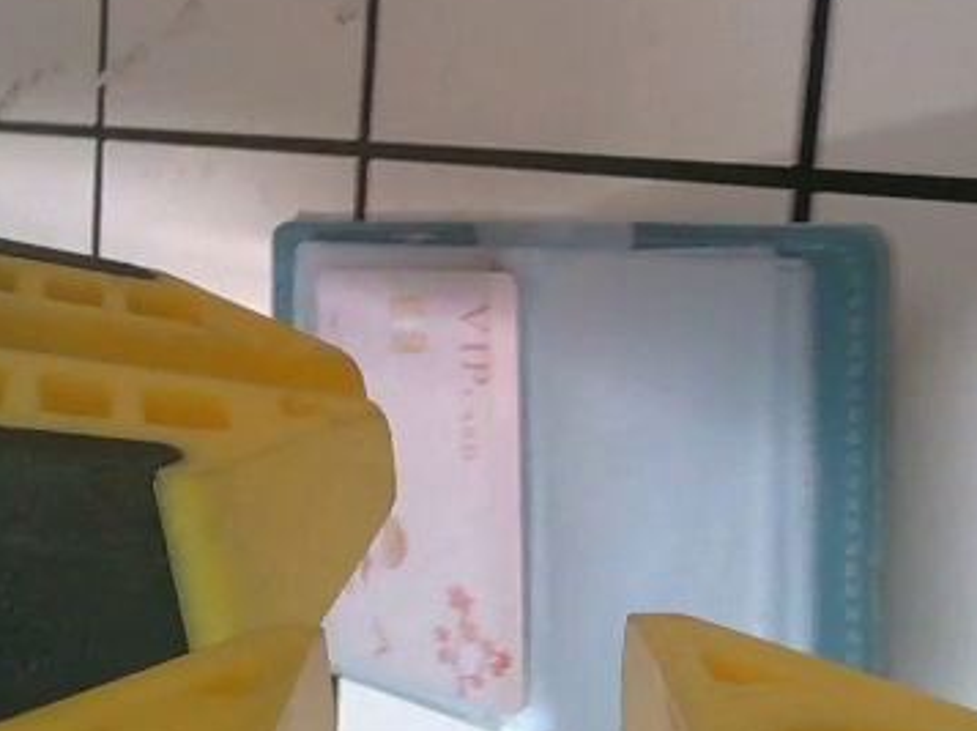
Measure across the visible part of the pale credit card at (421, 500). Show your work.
Real size ~ 9.4 cm
Opposite edges: (415, 267), (428, 702)
Size in pixels = sqrt((428 - 415)**2 + (702 - 267)**2) = 435 px
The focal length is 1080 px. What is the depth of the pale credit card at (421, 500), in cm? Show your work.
Depth = focal length * real size / size in pixels = 1080 * 9.4 / 435 = 23.3 cm
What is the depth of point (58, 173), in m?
0.32
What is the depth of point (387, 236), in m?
0.24
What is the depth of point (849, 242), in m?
0.17
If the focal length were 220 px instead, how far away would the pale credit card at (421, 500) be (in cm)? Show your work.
Depth = focal length * real size / size in pixels = 220 * 9.4 / 435 = 4.8 cm
